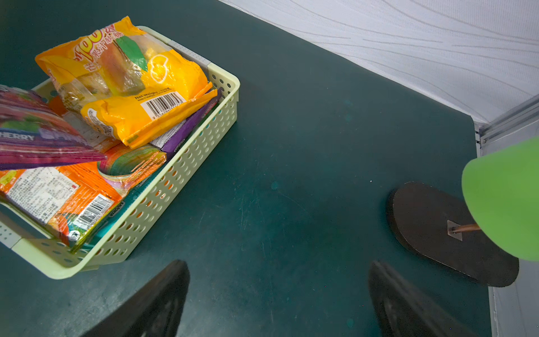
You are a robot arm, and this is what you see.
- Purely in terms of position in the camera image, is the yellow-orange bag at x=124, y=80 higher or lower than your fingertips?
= higher
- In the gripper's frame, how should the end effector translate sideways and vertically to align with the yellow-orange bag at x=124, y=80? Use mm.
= left: 191, up: 71
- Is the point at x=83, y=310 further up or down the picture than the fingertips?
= down
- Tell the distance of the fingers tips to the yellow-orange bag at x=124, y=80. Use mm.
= 280
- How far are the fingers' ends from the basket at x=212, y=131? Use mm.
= 251
